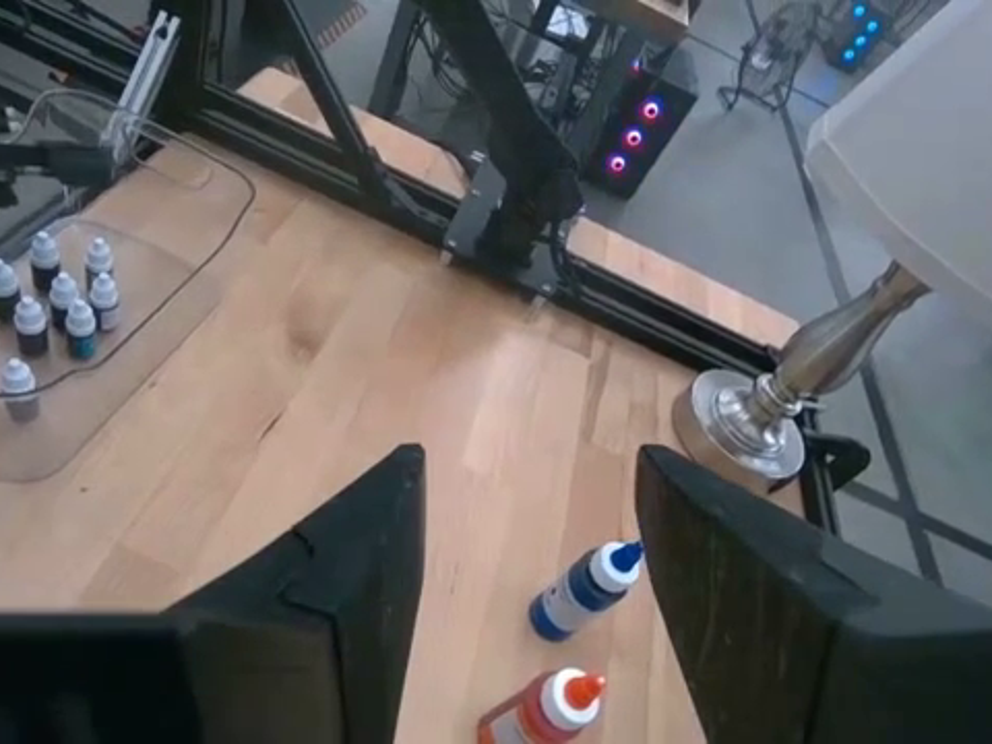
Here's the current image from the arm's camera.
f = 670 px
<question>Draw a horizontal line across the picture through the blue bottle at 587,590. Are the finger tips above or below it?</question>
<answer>above</answer>
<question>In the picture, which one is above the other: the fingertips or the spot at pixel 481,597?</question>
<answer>the fingertips</answer>
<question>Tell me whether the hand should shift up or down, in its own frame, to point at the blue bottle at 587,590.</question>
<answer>down</answer>
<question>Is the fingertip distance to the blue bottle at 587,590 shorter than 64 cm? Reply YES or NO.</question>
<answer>YES</answer>
